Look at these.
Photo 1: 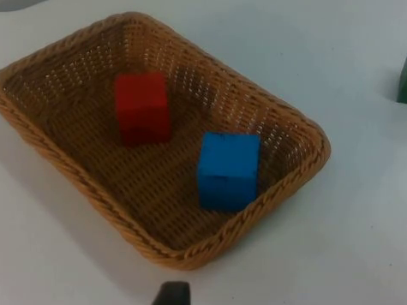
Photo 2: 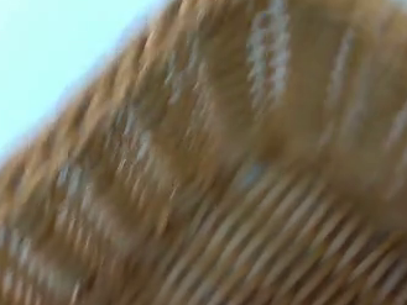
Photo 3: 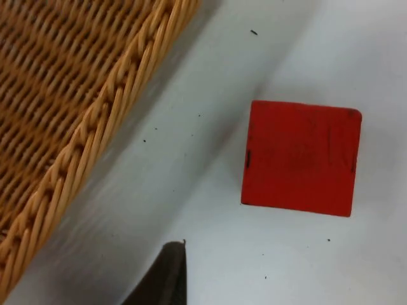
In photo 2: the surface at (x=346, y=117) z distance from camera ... 24cm
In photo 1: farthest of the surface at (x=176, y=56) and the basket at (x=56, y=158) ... The surface at (x=176, y=56)
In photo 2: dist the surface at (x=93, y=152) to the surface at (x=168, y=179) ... 4cm
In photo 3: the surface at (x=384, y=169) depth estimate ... 22cm
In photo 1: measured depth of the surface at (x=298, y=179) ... 43cm
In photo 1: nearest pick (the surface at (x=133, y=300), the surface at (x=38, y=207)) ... The surface at (x=133, y=300)
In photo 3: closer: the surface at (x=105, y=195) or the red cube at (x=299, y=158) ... The red cube at (x=299, y=158)
